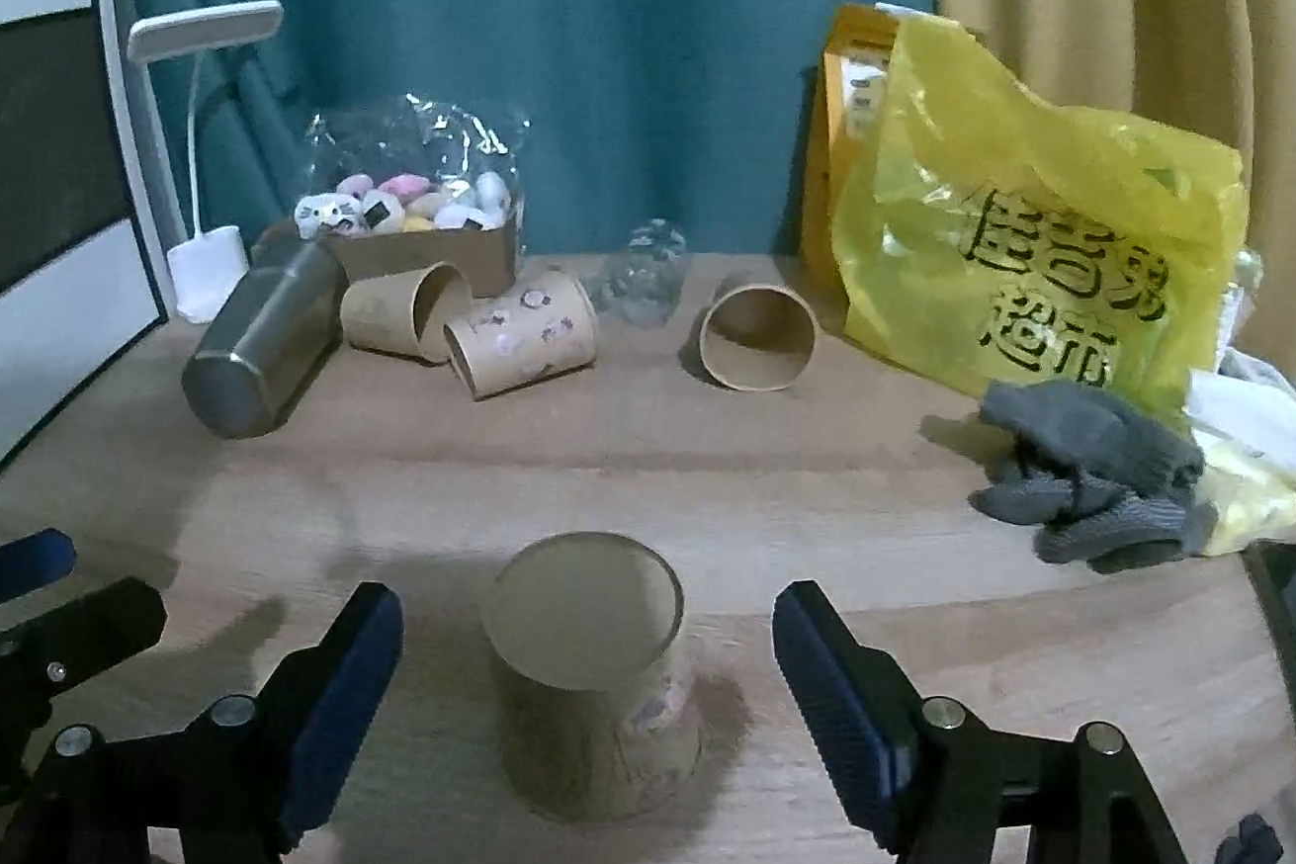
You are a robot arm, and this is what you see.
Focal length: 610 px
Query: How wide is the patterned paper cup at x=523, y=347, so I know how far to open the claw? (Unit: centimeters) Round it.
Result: 6 cm
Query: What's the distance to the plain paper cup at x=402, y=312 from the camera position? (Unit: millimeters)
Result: 401 mm
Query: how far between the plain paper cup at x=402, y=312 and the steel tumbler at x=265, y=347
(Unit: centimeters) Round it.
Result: 10 cm
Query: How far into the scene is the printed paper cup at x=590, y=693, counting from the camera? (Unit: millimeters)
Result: 133 mm
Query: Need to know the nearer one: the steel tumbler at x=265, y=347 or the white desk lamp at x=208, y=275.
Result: The steel tumbler
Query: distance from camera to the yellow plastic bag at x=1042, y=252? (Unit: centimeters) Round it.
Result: 32 cm
